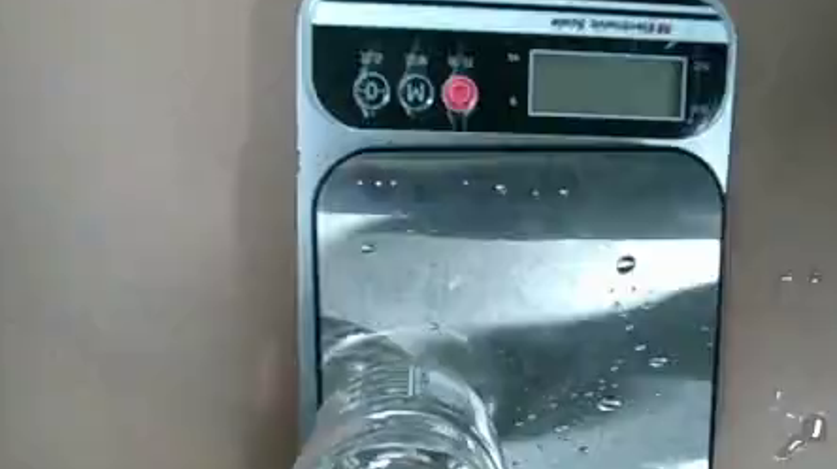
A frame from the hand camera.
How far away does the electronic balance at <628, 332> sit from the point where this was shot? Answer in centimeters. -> The range from the camera to the electronic balance at <628, 332> is 24.4 centimeters.
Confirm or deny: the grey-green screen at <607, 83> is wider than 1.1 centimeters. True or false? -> True.
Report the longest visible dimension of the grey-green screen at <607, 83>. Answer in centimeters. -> The physical length of the grey-green screen at <607, 83> comes to roughly 5.4 centimeters.
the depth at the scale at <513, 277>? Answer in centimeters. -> From where the picture was taken, the scale at <513, 277> is about 24.0 centimeters away.
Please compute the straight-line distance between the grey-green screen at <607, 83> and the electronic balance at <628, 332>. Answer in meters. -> The straight-line distance between the grey-green screen at <607, 83> and the electronic balance at <628, 332> is 0.084 meters.
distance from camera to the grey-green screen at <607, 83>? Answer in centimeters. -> In camera coordinates, the grey-green screen at <607, 83> has a depth of 24.4 centimeters.
